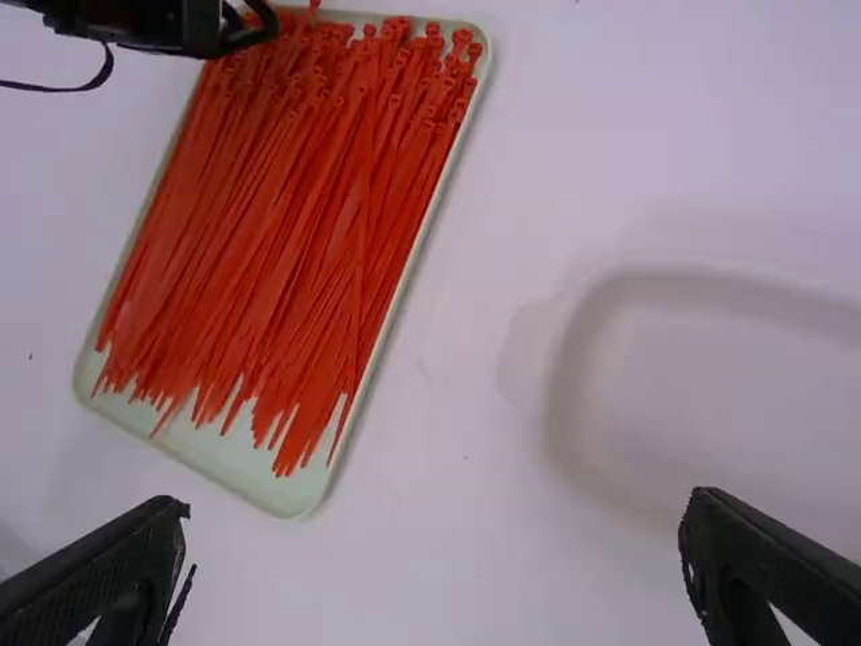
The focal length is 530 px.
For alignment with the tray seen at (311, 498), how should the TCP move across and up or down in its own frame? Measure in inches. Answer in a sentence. To center the tray seen at (311, 498) on the tool axis, the gripper moves 3.3 inches to the left and 7.3 inches down.
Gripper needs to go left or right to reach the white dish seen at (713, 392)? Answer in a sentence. To bring the tool in line with the white dish seen at (713, 392), nudge it right.
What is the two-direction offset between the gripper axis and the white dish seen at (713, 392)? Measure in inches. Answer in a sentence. In the end effector's frame, pointing the fingers straight at the white dish seen at (713, 392) calls for a shift of 6.0 inches to the right and 3.3 inches down.
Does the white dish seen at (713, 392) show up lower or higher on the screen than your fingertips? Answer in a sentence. The white dish seen at (713, 392) is higher in the 2D image.
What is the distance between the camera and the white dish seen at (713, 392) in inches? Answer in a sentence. Along the camera's viewing axis, the white dish seen at (713, 392) is 11.3 inches out.
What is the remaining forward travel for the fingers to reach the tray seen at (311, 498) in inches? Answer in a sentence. For the fingertips to be even with the tray seen at (311, 498), the arm must advance 7.8 inches.
